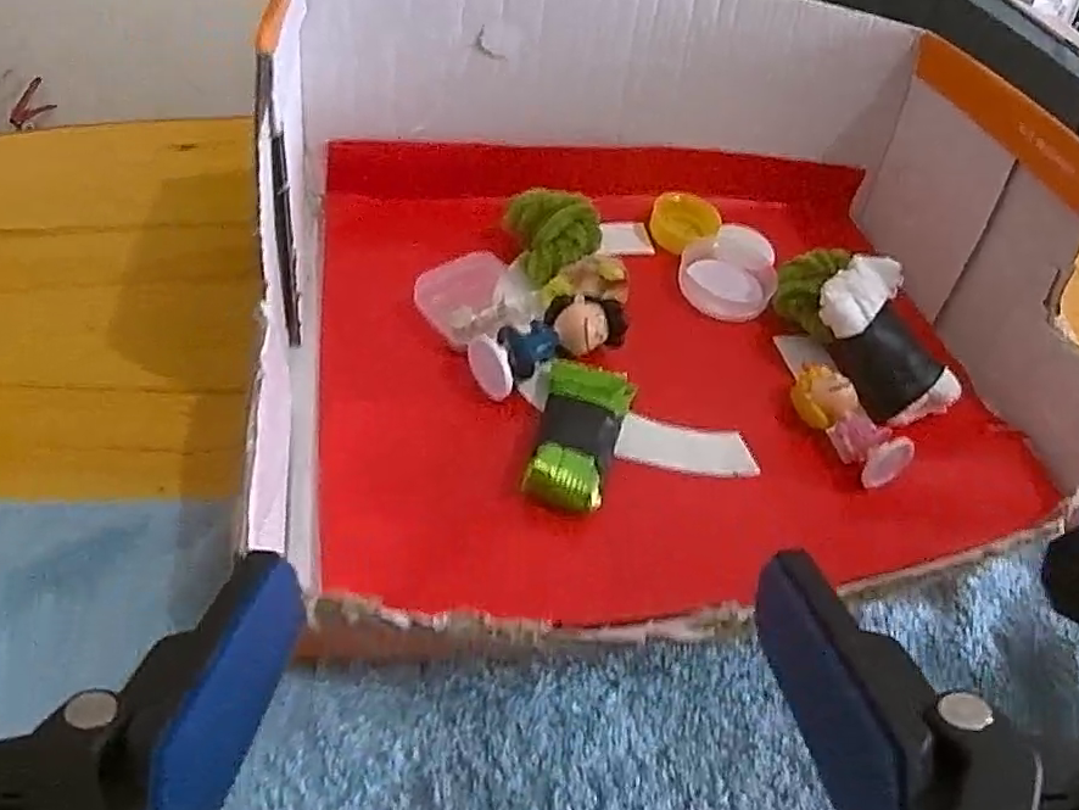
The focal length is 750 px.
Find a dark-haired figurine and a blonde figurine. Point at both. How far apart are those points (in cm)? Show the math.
Dark-haired figurine: pixel (575, 325), depth ~ 24.0 cm
Blonde figurine: pixel (826, 396), depth ~ 23.5 cm
Offset in the image plane ~ 8.7 cm
Depth offset = 24.0 - 23.5 = 0.5 cm
Total distance = sqrt(offset in the image plane**2 + depth offset**2) = sqrt(8.7**2 + 0.5**2) = 8.7 cm
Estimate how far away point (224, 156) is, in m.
0.34
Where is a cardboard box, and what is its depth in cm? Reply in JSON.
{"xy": [501, 50], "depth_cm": 27.2}
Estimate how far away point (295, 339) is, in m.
0.24
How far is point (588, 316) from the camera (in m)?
0.24
